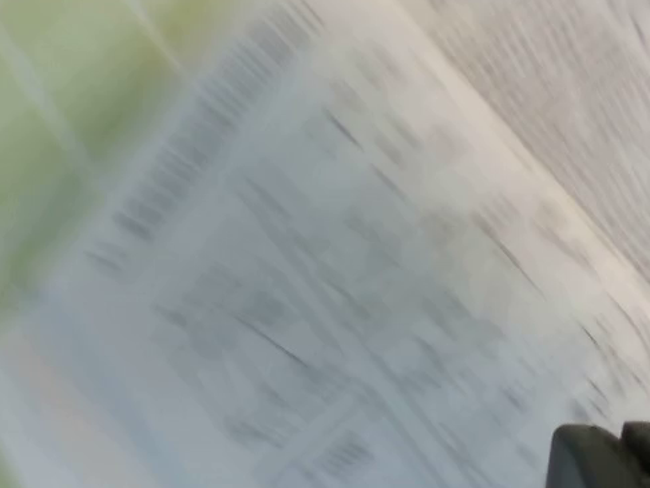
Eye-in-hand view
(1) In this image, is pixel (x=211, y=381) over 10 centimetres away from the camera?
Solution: Yes
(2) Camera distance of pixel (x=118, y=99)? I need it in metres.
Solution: 0.342 metres or so.
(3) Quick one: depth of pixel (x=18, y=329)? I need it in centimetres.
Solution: Around 32.5 centimetres.
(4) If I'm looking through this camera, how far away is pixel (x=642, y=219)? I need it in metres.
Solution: Looks like 0.289 metres.
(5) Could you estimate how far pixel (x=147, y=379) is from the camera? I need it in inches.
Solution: Approximately 12.0 inches.
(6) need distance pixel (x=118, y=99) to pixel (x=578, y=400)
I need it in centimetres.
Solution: Looks like 21.7 centimetres.
